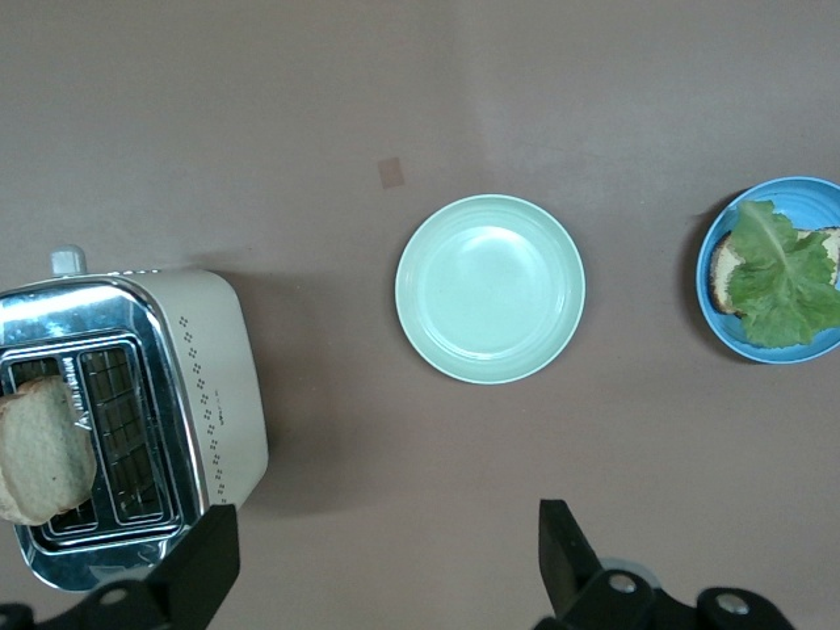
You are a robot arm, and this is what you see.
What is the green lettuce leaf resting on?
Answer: The lettuce leaf is resting on a slice of bread.
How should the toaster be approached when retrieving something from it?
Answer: Carefully, avoiding potentially hot metal surfaces.
Is the toaster bread @ (47, 446) leftward or rightward of the gripper? Tell me briefly.
Answer: Confirmed: left.
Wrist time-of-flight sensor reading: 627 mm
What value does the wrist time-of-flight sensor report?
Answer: The wrist time-of-flight sensor reports 627 mm.
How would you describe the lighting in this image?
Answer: The lighting is rather dim and subdued, with soft shadows beside the objects.
